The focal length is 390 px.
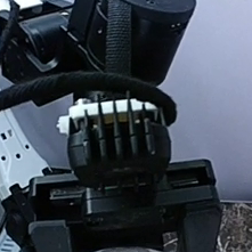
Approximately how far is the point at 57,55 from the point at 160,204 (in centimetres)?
13.7

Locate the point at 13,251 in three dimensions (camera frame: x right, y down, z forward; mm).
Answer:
(-169, 189, 550)

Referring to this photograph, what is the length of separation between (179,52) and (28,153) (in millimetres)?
269

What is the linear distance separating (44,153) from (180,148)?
9.22 inches

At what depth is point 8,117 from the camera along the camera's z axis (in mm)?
461

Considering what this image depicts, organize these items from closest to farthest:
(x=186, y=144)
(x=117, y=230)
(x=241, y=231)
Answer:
(x=117, y=230) → (x=241, y=231) → (x=186, y=144)

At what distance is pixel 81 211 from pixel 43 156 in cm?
49.0

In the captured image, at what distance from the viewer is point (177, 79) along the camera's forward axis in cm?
59.5

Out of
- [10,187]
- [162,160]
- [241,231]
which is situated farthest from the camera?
[241,231]

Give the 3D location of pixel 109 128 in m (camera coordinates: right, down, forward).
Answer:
(-0.006, 0.001, 0.128)

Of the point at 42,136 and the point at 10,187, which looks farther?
the point at 42,136

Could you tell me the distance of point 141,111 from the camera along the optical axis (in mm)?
131

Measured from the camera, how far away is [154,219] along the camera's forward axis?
19.7cm

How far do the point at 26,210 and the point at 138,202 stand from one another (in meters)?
0.282

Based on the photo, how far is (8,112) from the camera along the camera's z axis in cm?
46.4

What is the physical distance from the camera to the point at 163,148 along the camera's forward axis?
130 millimetres

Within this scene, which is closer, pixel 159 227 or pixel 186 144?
pixel 159 227

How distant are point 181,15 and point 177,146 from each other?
1.516 ft

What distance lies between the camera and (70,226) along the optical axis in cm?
19.1

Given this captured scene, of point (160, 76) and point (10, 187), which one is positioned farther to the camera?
point (10, 187)

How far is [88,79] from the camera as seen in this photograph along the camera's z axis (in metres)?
0.128

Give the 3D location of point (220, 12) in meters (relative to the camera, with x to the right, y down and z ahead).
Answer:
(0.136, -0.163, 0.534)

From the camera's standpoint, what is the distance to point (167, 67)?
9.09 inches
